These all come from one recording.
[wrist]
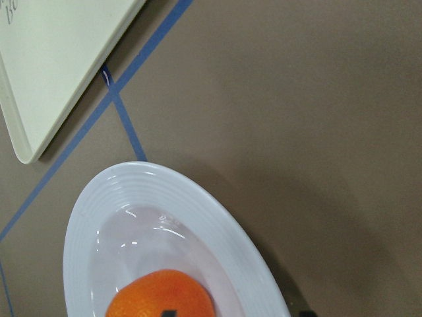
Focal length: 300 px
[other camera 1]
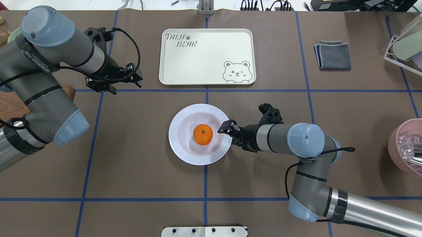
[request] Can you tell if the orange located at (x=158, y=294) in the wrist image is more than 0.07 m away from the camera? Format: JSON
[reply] {"estimate": true}
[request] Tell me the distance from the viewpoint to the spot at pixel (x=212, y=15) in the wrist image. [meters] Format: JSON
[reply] {"estimate_m": 0.196}
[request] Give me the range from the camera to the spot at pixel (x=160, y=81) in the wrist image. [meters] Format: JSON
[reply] {"estimate_m": 0.229}
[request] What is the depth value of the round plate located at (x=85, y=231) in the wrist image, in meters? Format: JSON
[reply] {"estimate_m": 0.247}
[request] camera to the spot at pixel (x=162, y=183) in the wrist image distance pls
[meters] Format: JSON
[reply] {"estimate_m": 0.186}
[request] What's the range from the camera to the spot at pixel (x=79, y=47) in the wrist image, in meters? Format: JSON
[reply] {"estimate_m": 0.288}
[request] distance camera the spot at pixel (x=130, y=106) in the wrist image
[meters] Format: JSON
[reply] {"estimate_m": 0.252}
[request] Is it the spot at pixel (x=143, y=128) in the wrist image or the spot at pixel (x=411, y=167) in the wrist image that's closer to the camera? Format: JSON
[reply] {"estimate": "spot at pixel (x=411, y=167) in the wrist image"}
